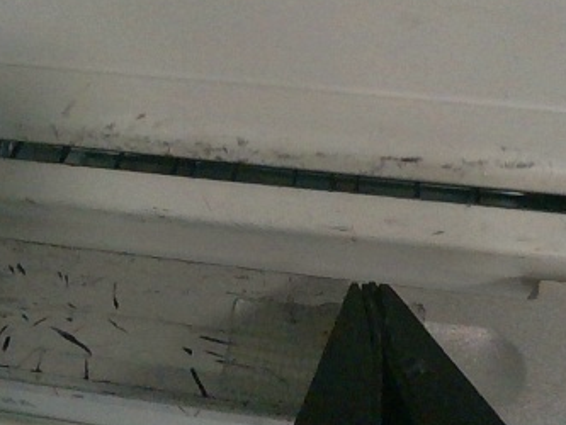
Query: Estimate how far from the lens the spot at 50,311 is. (Unit: centimetres) A rough figure will do. Reply in plain English.
Result: Somewhere near 11 cm.
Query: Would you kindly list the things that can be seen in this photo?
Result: There is a pale, scuffed surface with a long dark slot, a lower panel with dark marks, and a dark gripper.
Query: If I'm looking through this camera, how far away is the surface at 556,24? (Unit: centimetres) A rough figure will do. Reply in plain English.
Result: I'd estimate 12 cm.
Query: How far are the surface at 401,67 and the spot at 50,311 from each other? (Unit: centimetres) A rough figure will do. Reply in plain English.
Result: About 7 cm, straight-line.
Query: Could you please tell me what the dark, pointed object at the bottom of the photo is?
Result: It appears to be the tip of the gripper, with its dark fingers held close together.
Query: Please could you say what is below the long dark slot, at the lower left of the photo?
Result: A pale panel with dark marks
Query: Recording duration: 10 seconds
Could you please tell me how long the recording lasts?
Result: 10 seconds
